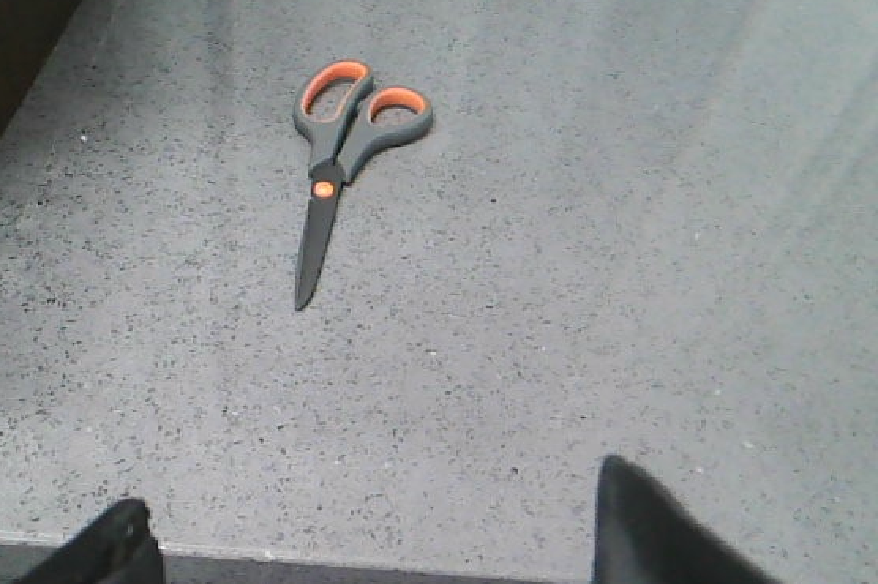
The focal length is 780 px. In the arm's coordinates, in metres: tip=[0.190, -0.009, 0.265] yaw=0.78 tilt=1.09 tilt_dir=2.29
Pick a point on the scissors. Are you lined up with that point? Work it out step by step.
Scissors: pixel (346, 138)
Where the gripper would land if it went straight down: below the picture
Offset right in the picture ~ 0.000 m
Offset up in the picture ~ 0.325 m
Picture right, in the arm's axes = (cos(yaw), sin(yaw)) = (cos(0.78), sin(0.78)) = (0.711, 0.703)
Picture up, in the arm's axes = (-sin(yaw), cos(yaw)) = (-0.703, 0.711)
Move = offset right * picture right + offset up * picture up = 0.000 * (0.711, 0.703) + 0.325 * (-0.703, 0.711) = (-0.228, 0.231) m
Target = tip + move = (0.190, -0.009) + (-0.228, 0.231) = (-0.038, 0.222) m
Distance to move = sqrt((-0.228)**2 + 0.231**2) = 0.325 m
Lined up (within 0.02 m)? 0.325 >= 0.02, so no
